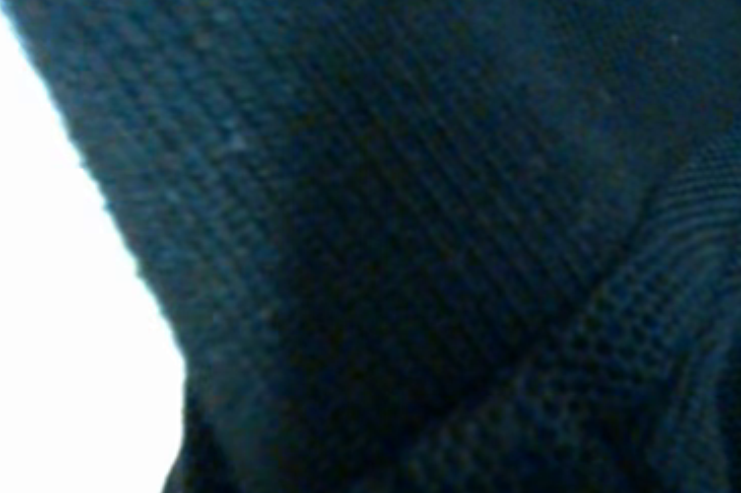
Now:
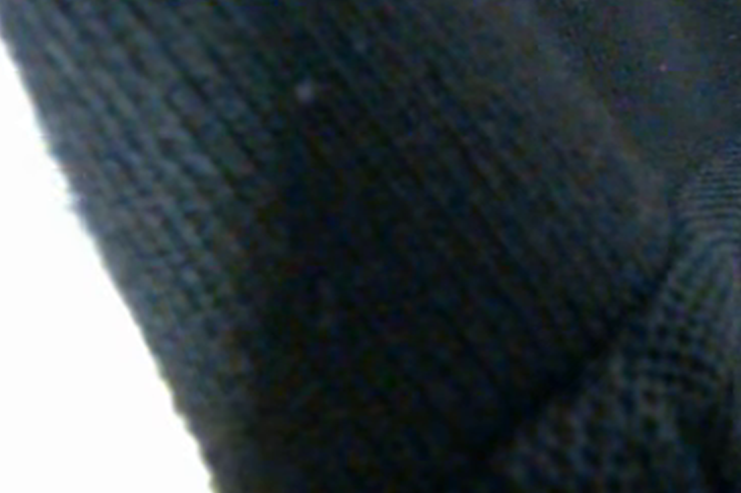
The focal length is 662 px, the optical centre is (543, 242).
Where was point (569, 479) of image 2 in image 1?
on the gripper
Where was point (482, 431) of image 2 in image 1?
on the gripper
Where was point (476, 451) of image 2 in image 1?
on the gripper
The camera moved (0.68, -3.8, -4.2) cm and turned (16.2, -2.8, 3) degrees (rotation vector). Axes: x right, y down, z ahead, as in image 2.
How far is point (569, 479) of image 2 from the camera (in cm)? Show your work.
In image 1: it moves with the camera, so can't triangulate
Depth by eye ≈ 5.7 cm
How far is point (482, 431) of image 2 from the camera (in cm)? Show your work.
In image 1: it moves with the camera, so can't triangulate
Depth by eye ≈ 5.9 cm
